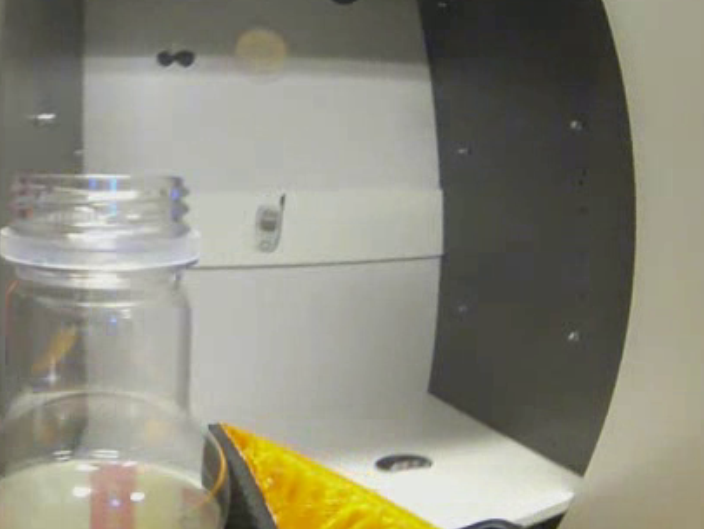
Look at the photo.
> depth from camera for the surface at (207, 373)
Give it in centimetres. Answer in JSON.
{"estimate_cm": 47.1}
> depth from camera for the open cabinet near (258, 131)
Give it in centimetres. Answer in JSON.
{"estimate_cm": 47.6}
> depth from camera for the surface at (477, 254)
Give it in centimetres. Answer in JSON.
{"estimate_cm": 48.8}
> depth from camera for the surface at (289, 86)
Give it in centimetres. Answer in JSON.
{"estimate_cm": 48.6}
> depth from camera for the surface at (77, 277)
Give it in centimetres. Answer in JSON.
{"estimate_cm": 8.6}
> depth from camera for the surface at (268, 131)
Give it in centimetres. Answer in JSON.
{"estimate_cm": 47.9}
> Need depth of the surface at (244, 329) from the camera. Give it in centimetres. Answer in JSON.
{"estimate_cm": 47.8}
